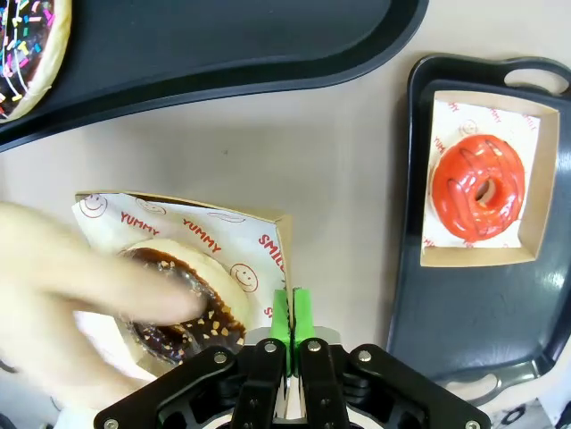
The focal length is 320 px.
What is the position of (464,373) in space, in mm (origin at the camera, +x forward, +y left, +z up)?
(350, -236, -200)

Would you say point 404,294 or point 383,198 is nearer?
point 383,198

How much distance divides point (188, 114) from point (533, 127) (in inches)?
12.24

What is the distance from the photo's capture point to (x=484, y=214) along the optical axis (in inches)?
9.24

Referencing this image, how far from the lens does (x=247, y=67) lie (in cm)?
24.2

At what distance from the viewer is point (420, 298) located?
1.009 ft

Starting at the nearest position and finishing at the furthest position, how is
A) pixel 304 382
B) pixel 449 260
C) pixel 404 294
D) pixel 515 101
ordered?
pixel 304 382, pixel 515 101, pixel 449 260, pixel 404 294

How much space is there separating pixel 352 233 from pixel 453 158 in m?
0.11

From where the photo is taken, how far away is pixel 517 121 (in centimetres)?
22.4

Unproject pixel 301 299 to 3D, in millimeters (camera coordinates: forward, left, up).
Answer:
(131, -6, -32)

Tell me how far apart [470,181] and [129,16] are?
32.3 cm

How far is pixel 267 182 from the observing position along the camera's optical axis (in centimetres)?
27.8

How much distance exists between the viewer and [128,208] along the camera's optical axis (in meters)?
0.15

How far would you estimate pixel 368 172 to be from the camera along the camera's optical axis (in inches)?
10.66

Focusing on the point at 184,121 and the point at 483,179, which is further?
the point at 184,121

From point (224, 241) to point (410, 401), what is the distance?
0.10 metres

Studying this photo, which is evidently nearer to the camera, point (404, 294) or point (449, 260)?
point (449, 260)

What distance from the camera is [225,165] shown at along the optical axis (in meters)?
0.27

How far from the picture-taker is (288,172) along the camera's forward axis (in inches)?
10.80

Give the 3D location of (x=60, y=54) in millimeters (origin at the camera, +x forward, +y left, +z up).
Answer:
(225, 216, 159)

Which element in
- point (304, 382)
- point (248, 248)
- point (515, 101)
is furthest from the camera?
point (515, 101)

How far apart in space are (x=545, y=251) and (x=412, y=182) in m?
0.21

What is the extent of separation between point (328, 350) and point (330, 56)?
22.1 cm
